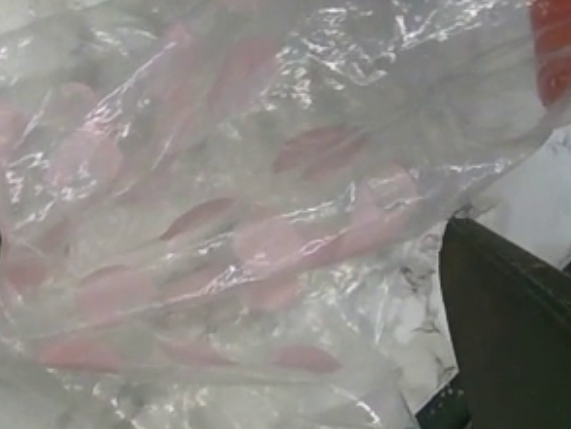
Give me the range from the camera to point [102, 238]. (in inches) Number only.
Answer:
9.5
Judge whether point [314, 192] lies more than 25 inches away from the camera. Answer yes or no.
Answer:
no
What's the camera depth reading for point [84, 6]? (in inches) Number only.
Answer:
11.8
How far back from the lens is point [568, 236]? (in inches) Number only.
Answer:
19.0
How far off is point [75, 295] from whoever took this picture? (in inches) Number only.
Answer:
9.2
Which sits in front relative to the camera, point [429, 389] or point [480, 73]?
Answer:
point [480, 73]
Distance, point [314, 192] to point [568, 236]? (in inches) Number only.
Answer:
10.7
